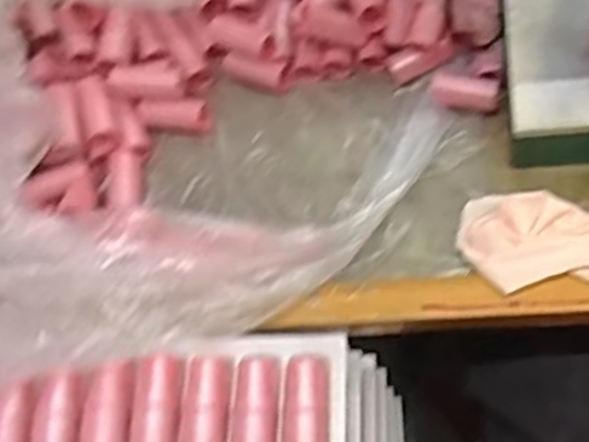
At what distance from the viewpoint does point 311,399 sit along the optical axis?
1.456 ft

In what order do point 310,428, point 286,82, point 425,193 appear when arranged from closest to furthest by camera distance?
point 310,428
point 425,193
point 286,82

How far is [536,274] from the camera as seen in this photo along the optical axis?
451mm

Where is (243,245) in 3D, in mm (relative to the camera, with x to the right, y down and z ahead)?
(-29, 16, 501)

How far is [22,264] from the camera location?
50.2 cm

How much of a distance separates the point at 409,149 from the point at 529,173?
0.282 ft

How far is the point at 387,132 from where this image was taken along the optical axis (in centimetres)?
54.8

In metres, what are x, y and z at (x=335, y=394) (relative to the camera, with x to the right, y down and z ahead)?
(0.025, 0.105, 0.452)

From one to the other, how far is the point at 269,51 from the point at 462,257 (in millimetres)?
208

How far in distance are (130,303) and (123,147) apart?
163 millimetres

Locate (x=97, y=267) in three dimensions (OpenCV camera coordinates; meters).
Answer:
(-0.113, 0.030, 0.493)

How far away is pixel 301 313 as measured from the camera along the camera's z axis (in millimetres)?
486

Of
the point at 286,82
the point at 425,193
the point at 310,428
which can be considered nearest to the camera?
the point at 310,428

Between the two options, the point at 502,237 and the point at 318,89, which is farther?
the point at 318,89

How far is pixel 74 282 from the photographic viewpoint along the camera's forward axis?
1.600 feet

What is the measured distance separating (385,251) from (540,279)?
11.4 centimetres

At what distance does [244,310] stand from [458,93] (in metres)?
0.212

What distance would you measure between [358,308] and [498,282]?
91 millimetres

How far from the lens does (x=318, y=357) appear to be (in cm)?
45.8

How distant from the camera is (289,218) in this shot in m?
0.555

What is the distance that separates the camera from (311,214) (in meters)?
0.543

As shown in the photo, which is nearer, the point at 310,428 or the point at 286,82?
the point at 310,428
